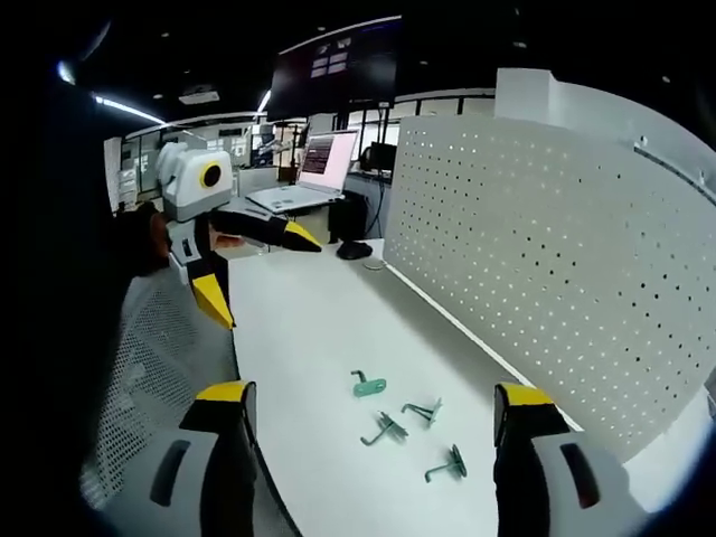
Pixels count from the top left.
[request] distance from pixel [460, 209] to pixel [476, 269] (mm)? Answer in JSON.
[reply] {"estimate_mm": 104}
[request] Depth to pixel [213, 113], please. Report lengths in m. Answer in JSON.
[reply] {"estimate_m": 3.943}
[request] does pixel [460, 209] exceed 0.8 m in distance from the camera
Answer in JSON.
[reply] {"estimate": false}
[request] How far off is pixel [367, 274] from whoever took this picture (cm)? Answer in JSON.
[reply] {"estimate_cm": 56.0}
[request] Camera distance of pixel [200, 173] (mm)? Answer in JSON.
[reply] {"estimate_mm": 172}
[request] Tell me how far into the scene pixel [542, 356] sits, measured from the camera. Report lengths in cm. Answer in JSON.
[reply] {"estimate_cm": 26.7}
